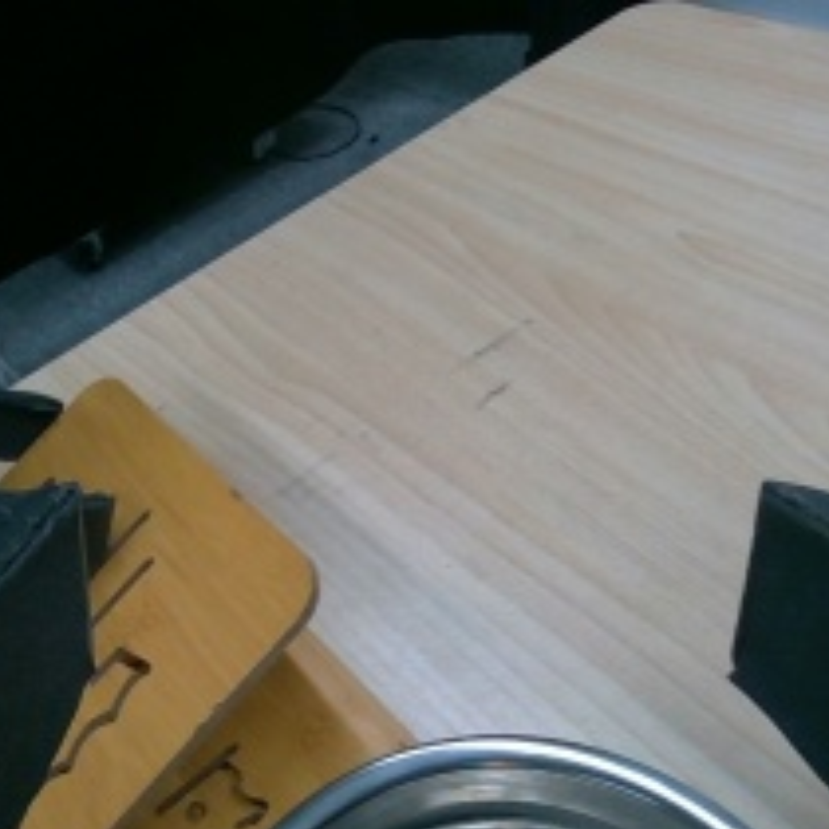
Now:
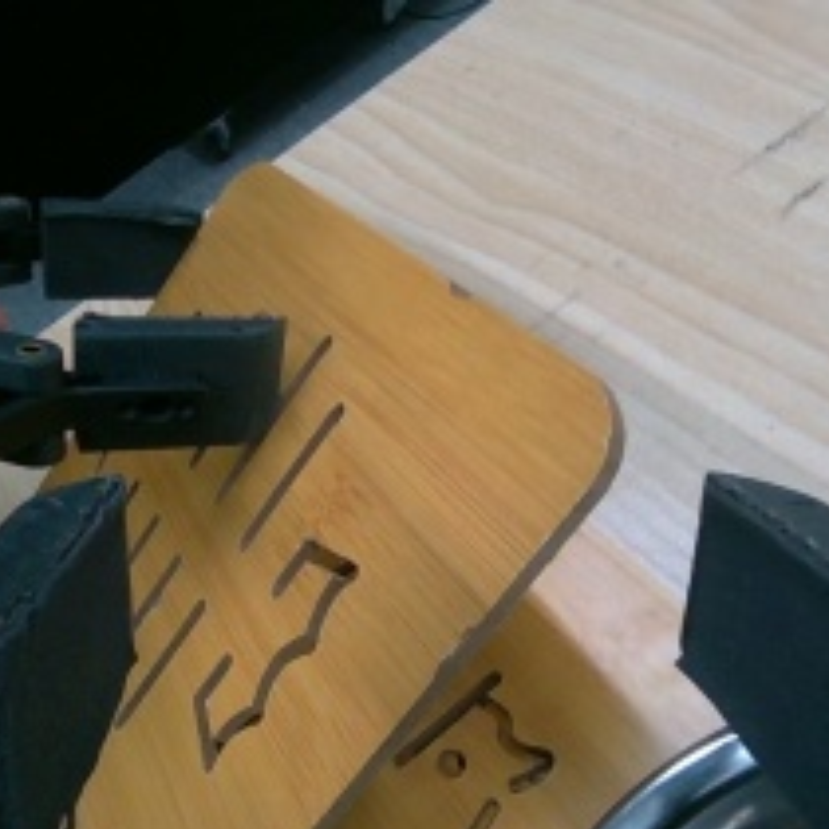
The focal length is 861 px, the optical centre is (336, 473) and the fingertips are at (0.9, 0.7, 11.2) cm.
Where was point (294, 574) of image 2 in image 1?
[106, 669]
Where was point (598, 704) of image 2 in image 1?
[303, 766]
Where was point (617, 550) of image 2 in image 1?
[331, 655]
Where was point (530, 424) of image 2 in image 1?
[267, 581]
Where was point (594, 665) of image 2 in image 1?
[303, 738]
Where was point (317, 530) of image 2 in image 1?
[126, 641]
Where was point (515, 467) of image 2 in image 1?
[255, 607]
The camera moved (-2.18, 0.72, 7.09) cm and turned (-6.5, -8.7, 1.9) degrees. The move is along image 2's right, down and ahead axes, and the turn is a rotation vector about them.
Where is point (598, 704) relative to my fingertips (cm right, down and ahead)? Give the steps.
Match in image 1: (303, 766)
Lens distortion: small
Corrected for the turn = (303, 766) rotated by (6.5, 8.7, -1.9) degrees = (441, 661)
Parallax in x = 441 - 598 = -157 px
Pixels from centre = 441 - 336 = 105 px
Depth = (focal length * move right - pixels from centre * move ahead) / parallax = (861 * (-2.18) - 105 * 7.09) / (-157) = (-1876.98 - 744.45) / (-157) = -2621.43 / (-157) = 16.7 cm
Right of the camera = (x - centre x) * depth / focal length = (598 - 336) * 16.7 / 861 = 5.1 cm
Down from the camera = (y - centre y) * depth / focal length = (704 - 473) * 16.7 / 861 = 4.5 cm
Offset = (right, down, depth) - fingertips = (5.1, 4.5, 16.7) - (0.9, 0.7, 11.2) = (4.2, 3.8, 5.5) cm
Between the fingers? no
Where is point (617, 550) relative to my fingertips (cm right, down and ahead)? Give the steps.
Match in image 1: (331, 655)
Lens distortion: small
Corrected for the turn = (331, 655) rotated by (6.5, 8.7, -1.9) degrees = (466, 554)
Parallax in x = 466 - 617 = -151 px
Pixels from centre = 466 - 336 = 130 px
Depth = (focal length * move right - pixels from centre * move ahead) / parallax = (861 * (-2.18) - 130 * 7.09) / (-151) = (-1876.98 - 921.7) / (-151) = -2798.68 / (-151) = 18.5 cm
Right of the camera = (x - centre x) * depth / focal length = (617 - 336) * 18.5 / 861 = 6.0 cm
Down from the camera = (y - centre y) * depth / focal length = (550 - 473) * 18.5 / 861 = 1.7 cm
Offset = (right, down, depth) - fingertips = (6.0, 1.7, 18.5) - (0.9, 0.7, 11.2) = (5.1, 1.0, 7.3) cm
Between the fingers? no
